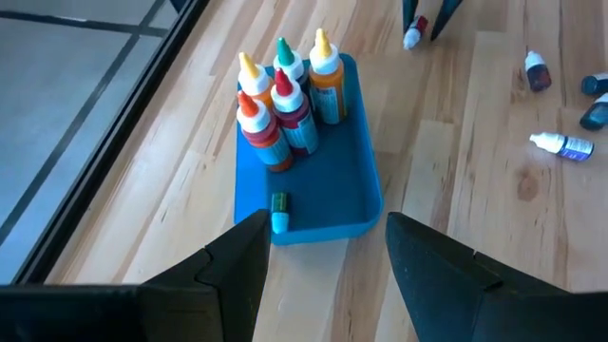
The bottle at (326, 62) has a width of 3.1 cm.
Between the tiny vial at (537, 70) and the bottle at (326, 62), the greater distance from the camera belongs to the tiny vial.
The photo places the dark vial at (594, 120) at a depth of 29.6 cm.
